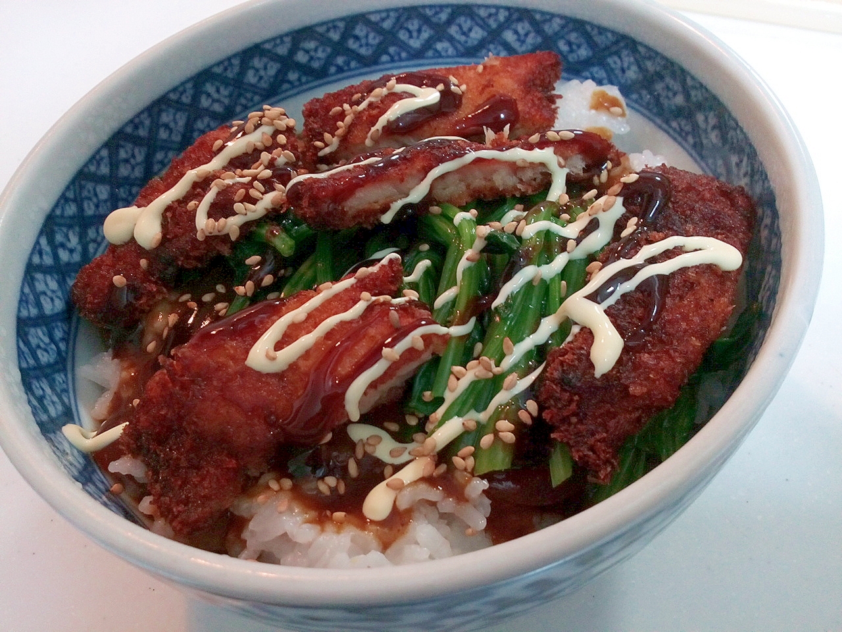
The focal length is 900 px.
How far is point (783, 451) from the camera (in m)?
0.193
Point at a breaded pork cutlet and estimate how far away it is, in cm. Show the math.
Position in the image: (448, 176)
Opposite edges: (289, 201), (617, 151)
Size in the image = sqrt((617 - 289)^2 + (201 - 151)^2) = 332 px
Physical size: about 6.8 cm
Distance = focal length * physical size / size in the image = 900 * 6.8 / 332 = 18.4 cm
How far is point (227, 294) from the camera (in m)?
0.198
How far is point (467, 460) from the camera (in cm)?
16.8
